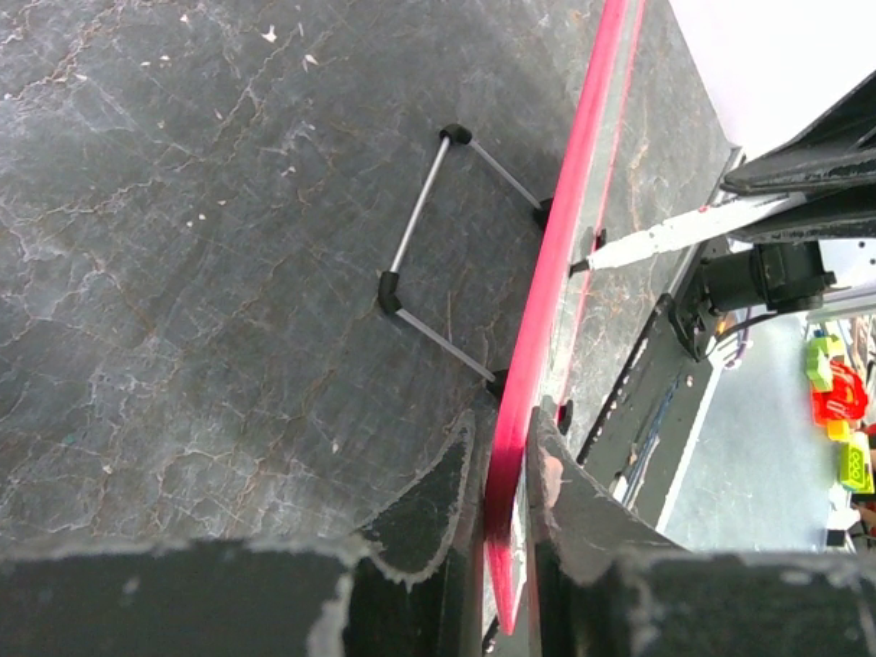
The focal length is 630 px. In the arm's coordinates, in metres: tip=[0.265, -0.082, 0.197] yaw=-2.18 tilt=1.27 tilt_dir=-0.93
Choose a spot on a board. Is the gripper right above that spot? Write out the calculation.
Board: at (547, 292)
Spot straight below the gripper: (203, 467)
Error right in the image ≈ -0.012 m (measured in the arm's xy plane; from this camera angle, the point appears right of the landing spot)
Error up in the image ≈ 0.024 m
Image right, in the arm's axes = (cos(yaw), sin(yaw)) = (cos(-2.18), sin(-2.18)) = (-0.572, -0.820)
Image up, in the arm's axes = (-sin(yaw), cos(yaw)) = (0.820, -0.572)
Move = error right * image right + error up * image up = -0.012 * (-0.572, -0.820) + 0.024 * (0.820, -0.572) = (0.027, -0.004) m
Target = tip + move = (0.265, -0.082) + (0.027, -0.004) = (0.292, -0.086) m
Length of the move = sqrt(0.027^2 + (-0.004)^2) = 0.027 m
Lined up (within 0.02 m)? 0.027 >= 0.02, so no
